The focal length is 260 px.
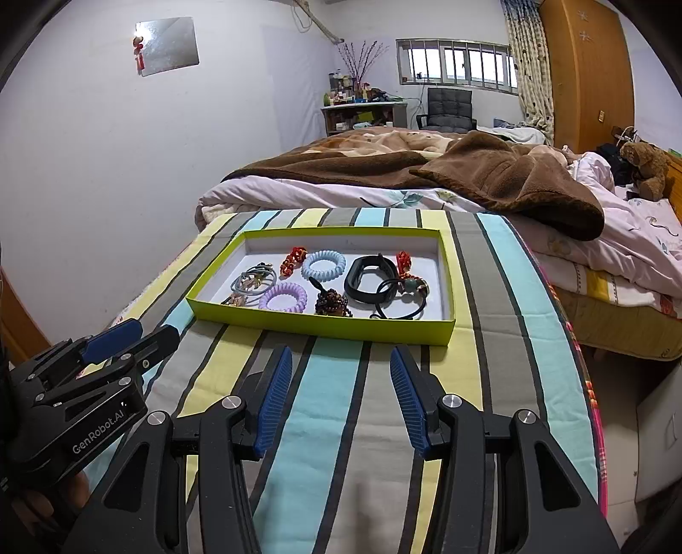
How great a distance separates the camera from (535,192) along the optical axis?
397mm

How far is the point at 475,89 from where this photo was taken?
1.70 meters

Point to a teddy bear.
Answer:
(648, 170)

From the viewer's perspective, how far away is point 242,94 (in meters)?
1.33

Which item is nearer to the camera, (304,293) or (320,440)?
(320,440)

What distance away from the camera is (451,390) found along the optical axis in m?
0.18

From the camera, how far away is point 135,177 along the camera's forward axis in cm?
92.1

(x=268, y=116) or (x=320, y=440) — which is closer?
(x=320, y=440)

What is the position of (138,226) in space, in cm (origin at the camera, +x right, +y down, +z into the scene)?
(-101.7, -30.1, 102.0)

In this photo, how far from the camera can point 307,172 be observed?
29.64 inches

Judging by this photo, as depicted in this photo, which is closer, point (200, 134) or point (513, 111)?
point (200, 134)

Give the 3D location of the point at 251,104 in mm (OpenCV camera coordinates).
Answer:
(-609, -1260, 1424)

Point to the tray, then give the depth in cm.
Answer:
(323, 326), 22.8 cm

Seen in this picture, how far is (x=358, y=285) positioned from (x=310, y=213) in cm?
21.6

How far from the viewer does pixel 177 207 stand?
1.21 metres

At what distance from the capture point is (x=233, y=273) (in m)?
0.34

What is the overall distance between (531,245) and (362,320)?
49.8 cm

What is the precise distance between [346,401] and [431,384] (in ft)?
0.39

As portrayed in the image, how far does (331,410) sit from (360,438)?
0.03m
